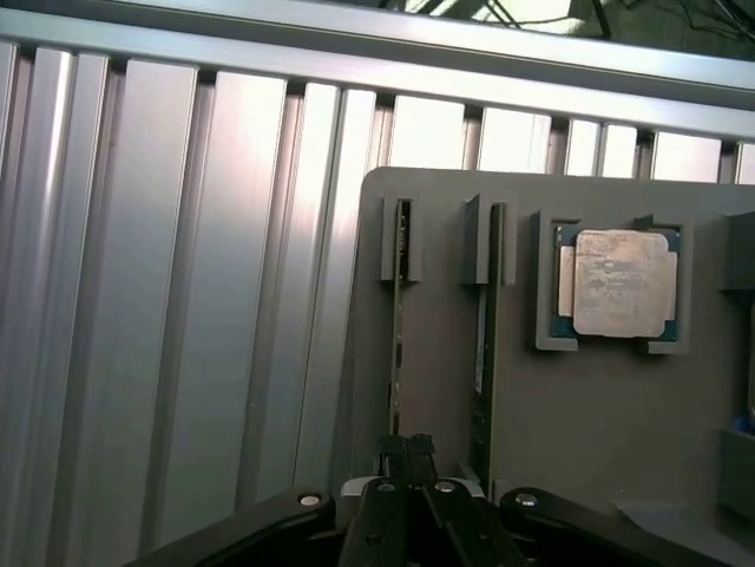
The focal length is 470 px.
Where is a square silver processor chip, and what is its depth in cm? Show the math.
Position in the image: (625, 268)
Edge pixels: (625, 230), (625, 337)
Size in pixels = 337 − 230 = 107 px
True size ≈ 4.3 cm
Distance = focal length × true size ÷ size in pixels = 470 × 4.3 ÷ 107 = 18.9 cm
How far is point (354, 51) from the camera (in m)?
0.210
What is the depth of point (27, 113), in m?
0.205
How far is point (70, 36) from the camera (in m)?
0.204
